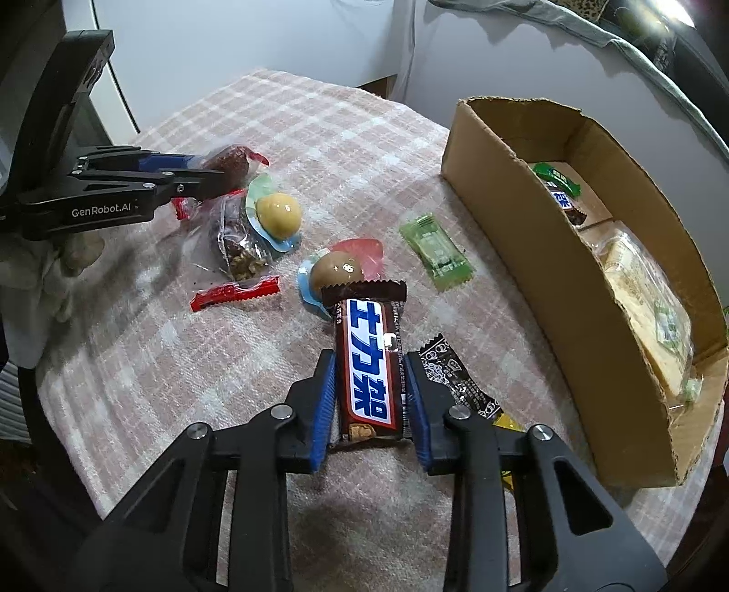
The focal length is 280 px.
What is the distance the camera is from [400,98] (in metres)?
0.647

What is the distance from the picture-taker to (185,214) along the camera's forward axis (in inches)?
6.54

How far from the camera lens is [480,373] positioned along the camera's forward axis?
0.420ft

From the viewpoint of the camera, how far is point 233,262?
0.135 m

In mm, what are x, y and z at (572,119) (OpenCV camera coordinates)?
(190, -155, 170)

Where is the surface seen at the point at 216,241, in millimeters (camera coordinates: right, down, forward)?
(-79, -25, 133)

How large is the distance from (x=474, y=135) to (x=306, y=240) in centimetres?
11.5

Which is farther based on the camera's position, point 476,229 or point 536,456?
point 476,229

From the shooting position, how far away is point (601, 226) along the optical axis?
0.174 meters

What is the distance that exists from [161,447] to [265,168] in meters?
0.200

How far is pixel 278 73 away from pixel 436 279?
359 mm

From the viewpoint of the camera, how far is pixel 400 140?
21.1 centimetres

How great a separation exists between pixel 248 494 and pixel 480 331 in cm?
12.9

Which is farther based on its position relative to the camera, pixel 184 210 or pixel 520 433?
pixel 184 210

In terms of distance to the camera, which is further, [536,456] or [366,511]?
[366,511]

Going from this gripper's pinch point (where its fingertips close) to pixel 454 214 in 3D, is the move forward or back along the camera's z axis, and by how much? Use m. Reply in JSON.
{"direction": "forward", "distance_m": 0.045}

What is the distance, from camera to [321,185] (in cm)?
18.3

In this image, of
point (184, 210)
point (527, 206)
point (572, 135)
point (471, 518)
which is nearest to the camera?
point (471, 518)

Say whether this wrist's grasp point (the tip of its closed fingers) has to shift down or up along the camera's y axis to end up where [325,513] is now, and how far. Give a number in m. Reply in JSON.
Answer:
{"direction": "down", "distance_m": 0.064}

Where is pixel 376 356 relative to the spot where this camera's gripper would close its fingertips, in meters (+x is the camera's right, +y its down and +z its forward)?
(0.003, -0.009, -0.019)

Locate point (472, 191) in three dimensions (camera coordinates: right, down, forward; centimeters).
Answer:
(6.7, -6.1, 16.1)

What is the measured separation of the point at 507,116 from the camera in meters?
0.159

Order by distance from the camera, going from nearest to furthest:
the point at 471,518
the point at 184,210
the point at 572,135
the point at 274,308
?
1. the point at 471,518
2. the point at 274,308
3. the point at 184,210
4. the point at 572,135

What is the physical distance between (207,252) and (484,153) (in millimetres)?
174

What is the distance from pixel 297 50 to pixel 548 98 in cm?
49.9

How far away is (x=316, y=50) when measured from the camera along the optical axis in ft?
1.243

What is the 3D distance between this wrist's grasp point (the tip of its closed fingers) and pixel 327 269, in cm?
5.0
